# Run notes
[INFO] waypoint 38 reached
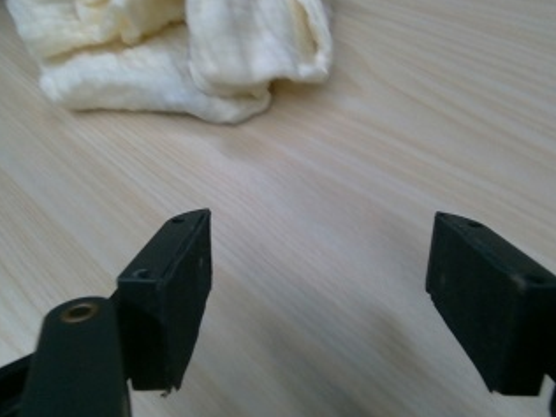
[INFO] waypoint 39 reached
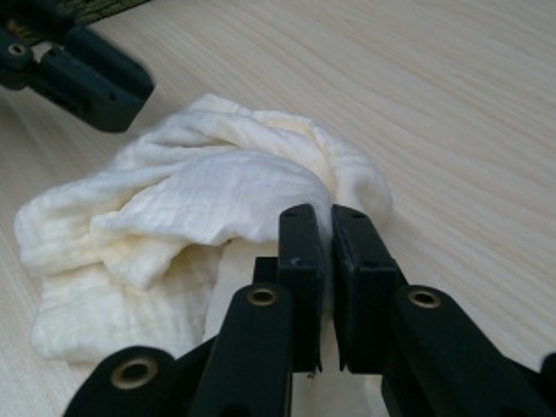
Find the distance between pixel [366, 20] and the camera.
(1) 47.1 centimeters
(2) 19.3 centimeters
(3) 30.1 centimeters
3
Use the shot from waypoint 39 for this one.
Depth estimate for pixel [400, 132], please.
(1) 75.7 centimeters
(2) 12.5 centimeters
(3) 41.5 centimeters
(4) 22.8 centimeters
4
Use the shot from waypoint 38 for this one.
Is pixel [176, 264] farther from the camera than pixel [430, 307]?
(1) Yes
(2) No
2
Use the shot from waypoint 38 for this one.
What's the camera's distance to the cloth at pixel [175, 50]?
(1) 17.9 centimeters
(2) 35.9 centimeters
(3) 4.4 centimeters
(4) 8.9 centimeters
1
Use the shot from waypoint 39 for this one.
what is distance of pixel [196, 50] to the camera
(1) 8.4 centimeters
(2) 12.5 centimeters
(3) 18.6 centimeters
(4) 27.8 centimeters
4
